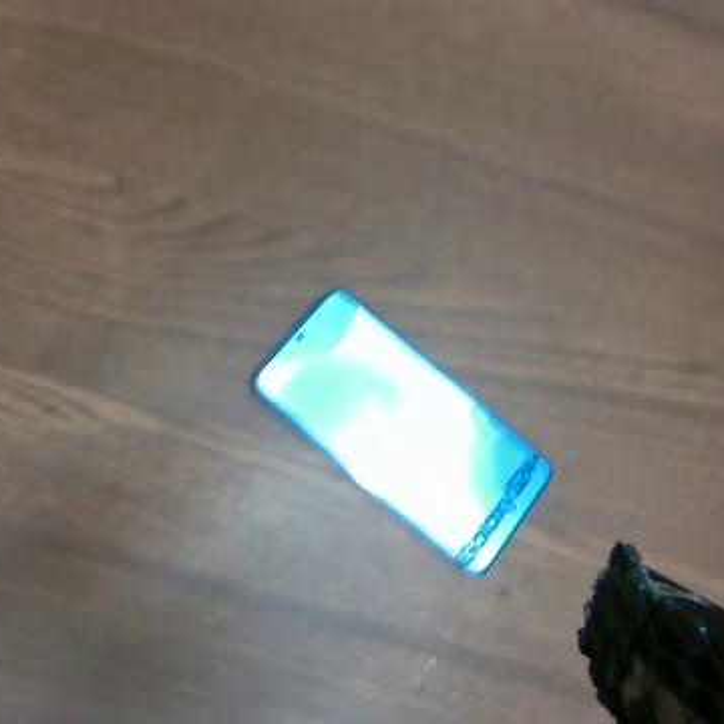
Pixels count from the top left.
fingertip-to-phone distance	26.3 centimetres
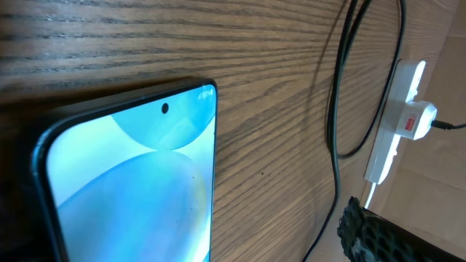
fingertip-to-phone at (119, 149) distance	5.0 centimetres
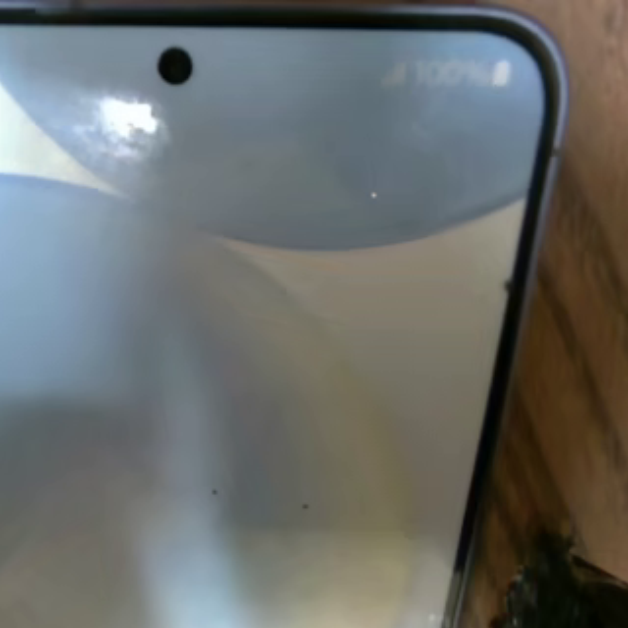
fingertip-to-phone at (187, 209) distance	5.6 centimetres
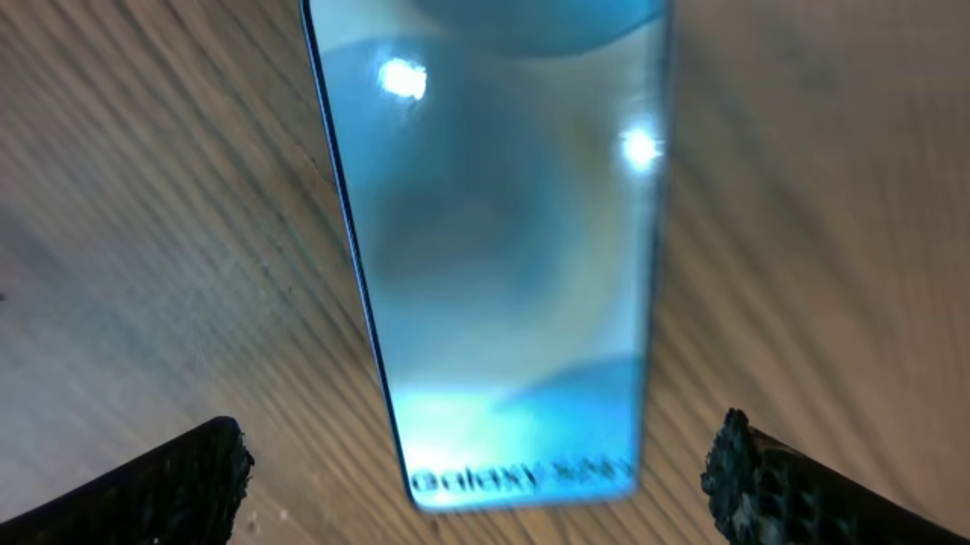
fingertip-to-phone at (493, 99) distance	7.4 centimetres
